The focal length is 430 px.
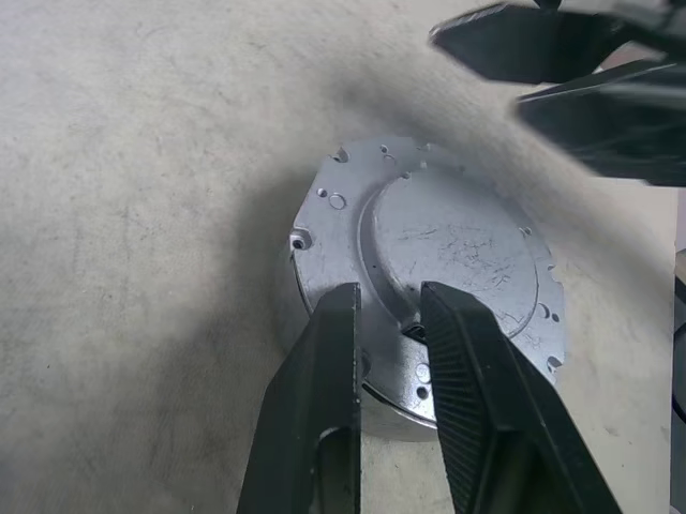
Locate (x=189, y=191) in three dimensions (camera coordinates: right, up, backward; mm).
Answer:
(-47, 21, -128)

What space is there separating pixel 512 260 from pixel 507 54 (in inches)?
2.93

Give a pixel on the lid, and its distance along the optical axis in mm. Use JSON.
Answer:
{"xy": [429, 268], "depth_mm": 110}

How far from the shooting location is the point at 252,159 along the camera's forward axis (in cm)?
14.6

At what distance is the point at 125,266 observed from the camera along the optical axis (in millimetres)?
109

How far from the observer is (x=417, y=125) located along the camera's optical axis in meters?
0.206

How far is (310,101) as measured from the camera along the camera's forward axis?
6.95 inches

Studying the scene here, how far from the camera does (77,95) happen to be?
12.6cm

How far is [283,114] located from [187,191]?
57 millimetres

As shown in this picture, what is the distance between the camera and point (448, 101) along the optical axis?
232 millimetres

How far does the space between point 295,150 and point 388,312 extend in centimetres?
8.2

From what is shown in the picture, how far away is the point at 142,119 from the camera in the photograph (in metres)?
0.133

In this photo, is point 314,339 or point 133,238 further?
point 133,238

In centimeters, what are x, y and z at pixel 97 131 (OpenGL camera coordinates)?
(-7.3, 3.9, -12.3)

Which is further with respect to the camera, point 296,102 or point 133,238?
point 296,102

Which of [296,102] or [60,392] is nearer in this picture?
[60,392]

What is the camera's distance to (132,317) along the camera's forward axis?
0.103m

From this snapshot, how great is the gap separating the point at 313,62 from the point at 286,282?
128mm
